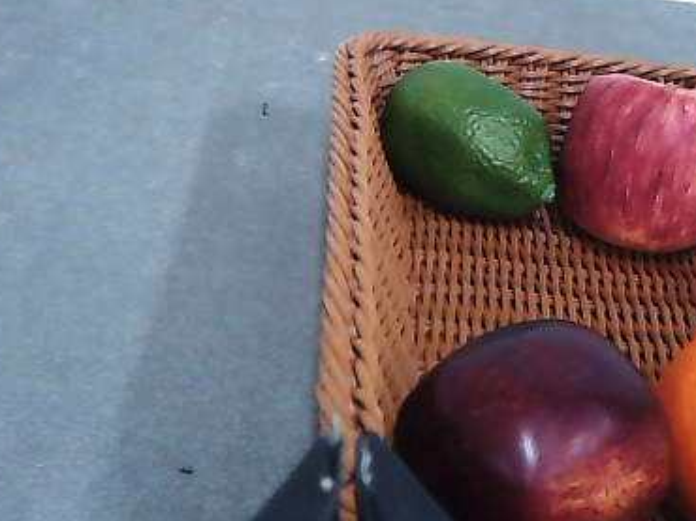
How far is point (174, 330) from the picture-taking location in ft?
1.022

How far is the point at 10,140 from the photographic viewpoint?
0.404 m

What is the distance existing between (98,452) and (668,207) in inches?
8.92

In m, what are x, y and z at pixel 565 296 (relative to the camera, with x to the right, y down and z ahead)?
(0.086, 0.014, 0.338)

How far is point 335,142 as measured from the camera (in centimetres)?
30.8

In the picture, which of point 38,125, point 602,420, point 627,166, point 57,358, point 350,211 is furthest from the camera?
point 38,125

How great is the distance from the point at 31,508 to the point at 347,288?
109 mm

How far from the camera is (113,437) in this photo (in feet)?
0.880

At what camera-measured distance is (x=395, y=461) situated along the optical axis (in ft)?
0.376

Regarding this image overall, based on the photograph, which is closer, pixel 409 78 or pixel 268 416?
pixel 268 416

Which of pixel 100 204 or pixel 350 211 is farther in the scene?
pixel 100 204

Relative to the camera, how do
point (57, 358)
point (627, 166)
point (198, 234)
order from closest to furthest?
point (57, 358) < point (627, 166) < point (198, 234)

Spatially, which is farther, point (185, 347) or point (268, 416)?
point (185, 347)

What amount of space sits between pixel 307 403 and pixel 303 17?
36.4 cm

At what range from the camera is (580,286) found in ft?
1.130

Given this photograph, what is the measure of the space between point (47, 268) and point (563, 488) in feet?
0.720

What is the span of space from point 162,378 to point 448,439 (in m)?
0.121

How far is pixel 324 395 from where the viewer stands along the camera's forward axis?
0.672ft

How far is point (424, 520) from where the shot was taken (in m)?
0.098

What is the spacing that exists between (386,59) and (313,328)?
141mm

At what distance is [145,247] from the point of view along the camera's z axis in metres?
0.350

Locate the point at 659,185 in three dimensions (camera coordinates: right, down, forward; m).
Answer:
(0.120, -0.029, 0.329)

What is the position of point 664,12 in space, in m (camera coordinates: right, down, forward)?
(0.257, -0.201, 0.691)
